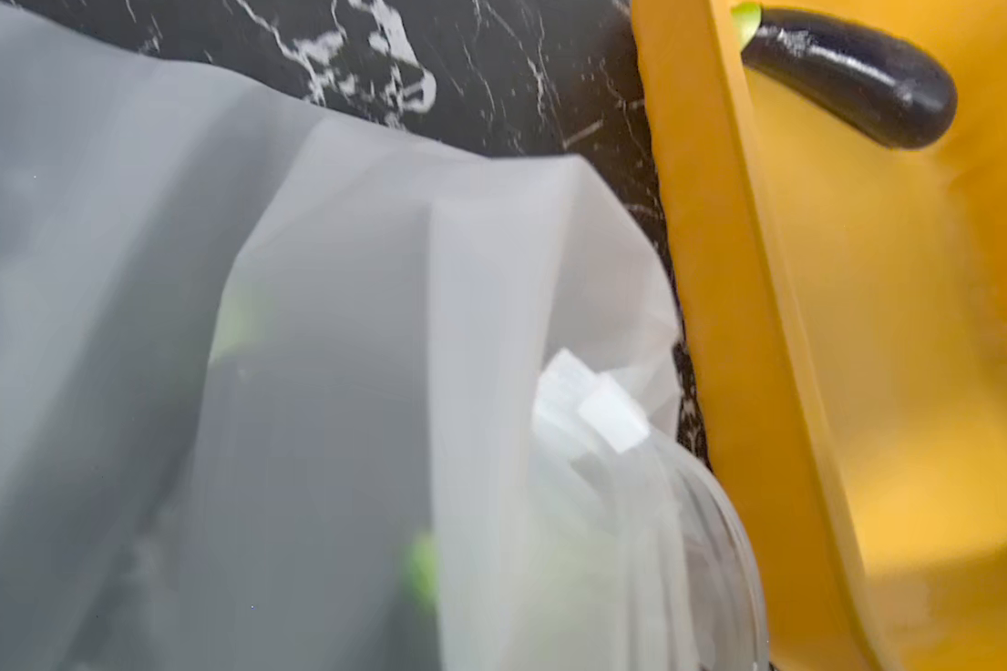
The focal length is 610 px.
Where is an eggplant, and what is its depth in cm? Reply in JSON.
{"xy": [858, 69], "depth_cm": 31.5}
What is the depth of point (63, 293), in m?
0.172
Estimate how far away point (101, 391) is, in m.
0.169
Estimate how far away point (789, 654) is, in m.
0.184
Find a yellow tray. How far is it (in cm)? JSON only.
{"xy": [900, 289], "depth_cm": 31.9}
